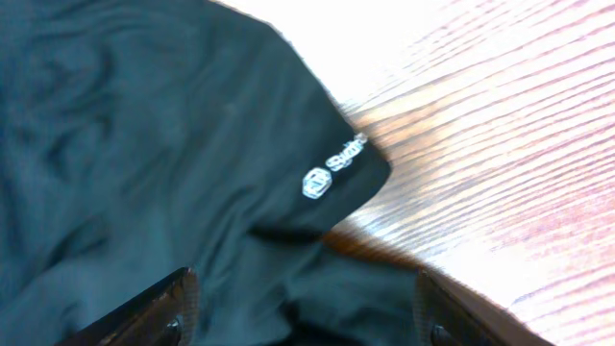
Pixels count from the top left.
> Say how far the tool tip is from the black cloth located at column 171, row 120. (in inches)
About 6.8 inches.
